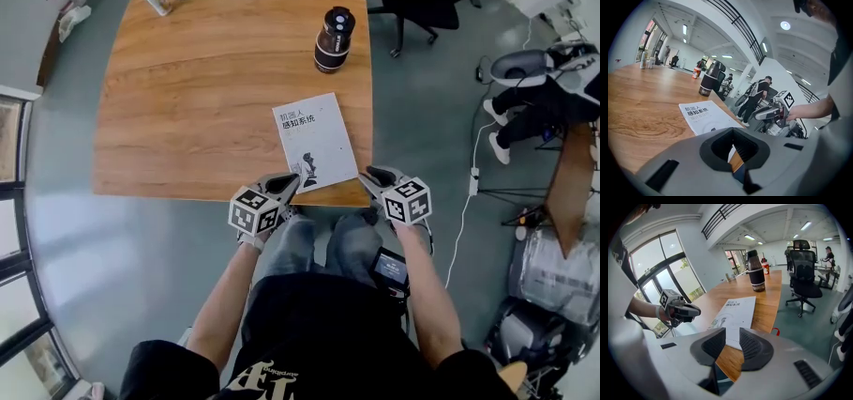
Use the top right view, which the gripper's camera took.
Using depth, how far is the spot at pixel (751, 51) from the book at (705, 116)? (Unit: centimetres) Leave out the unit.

351.2

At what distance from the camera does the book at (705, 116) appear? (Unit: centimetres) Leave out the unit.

22.0

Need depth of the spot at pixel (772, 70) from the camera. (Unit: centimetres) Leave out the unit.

296.1

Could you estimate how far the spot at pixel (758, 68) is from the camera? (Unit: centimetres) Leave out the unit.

356.1

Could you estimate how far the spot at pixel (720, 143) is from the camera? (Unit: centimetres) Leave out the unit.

6.8

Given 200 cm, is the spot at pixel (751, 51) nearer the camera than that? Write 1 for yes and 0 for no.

0

